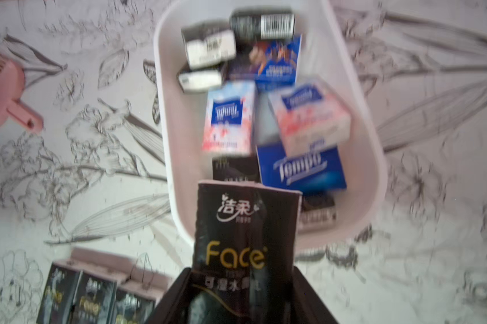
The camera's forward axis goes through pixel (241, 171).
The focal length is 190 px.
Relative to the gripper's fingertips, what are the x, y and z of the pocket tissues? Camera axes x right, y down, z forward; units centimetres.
(5.6, -4.9, 8.1)
